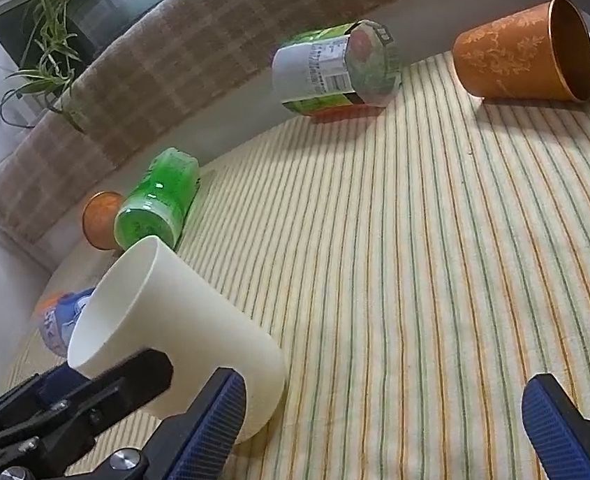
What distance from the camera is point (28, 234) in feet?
2.177

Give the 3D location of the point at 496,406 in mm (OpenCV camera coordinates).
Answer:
(77, 66, 147)

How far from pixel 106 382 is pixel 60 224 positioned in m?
0.604

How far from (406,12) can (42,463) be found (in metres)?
0.451

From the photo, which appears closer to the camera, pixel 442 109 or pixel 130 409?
pixel 130 409

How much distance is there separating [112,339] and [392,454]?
121 millimetres

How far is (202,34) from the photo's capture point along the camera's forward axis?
1.388 ft

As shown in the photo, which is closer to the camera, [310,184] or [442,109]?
[442,109]

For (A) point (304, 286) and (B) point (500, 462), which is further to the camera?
(A) point (304, 286)

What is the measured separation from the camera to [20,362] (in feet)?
1.672

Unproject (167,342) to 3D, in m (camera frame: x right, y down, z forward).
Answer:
(-0.052, 0.040, 0.164)

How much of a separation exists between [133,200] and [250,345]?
0.244 metres

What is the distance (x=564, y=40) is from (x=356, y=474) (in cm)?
29.8

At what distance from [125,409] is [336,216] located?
0.637 feet

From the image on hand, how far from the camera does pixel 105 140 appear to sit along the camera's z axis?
0.525 m

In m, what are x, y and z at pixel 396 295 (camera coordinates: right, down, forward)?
(0.052, 0.029, 0.215)

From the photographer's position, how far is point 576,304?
15.2 centimetres

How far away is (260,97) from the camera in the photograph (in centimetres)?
47.2

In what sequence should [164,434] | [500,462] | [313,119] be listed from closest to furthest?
1. [164,434]
2. [500,462]
3. [313,119]

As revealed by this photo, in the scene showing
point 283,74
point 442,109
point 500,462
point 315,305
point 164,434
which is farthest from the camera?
point 283,74

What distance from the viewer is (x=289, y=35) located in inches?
16.48

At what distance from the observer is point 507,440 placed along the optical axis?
13.4cm

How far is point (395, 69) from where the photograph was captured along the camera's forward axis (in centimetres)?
37.0
